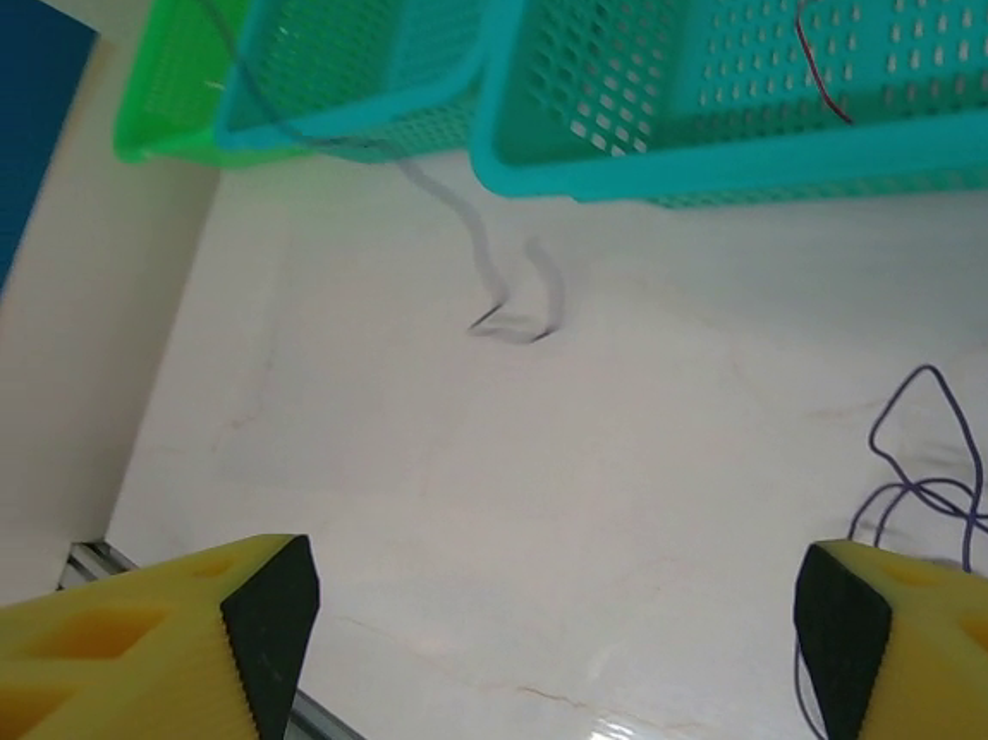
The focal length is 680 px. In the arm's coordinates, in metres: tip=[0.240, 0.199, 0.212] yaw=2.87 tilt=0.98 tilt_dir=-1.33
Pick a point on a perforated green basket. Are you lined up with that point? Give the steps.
Perforated green basket: pixel (646, 78)
Going straight down, the gripper lands at: (875, 572)
Offset right in the picture ≈ -0.068 m
Offset up in the picture ≈ 0.238 m
Picture right, in the arm's axes = (cos(yaw), sin(yaw)) = (cos(2.87), sin(2.87)) = (-0.963, 0.268)
Picture up, in the arm's axes = (-sin(yaw), cos(yaw)) = (-0.268, -0.963)
Move = offset right × picture right + offset up × picture up = -0.068 × (-0.963, 0.268) + 0.238 × (-0.268, -0.963) = (0.002, -0.247) m
Target = tip + move = (0.240, 0.199) + (0.002, -0.247) = (0.242, -0.048) m
Length of the move = √(0.002² + (-0.247)²) = 0.247 m
Lined up (within 0.02 m)? 0.247 ≥ 0.02, so no
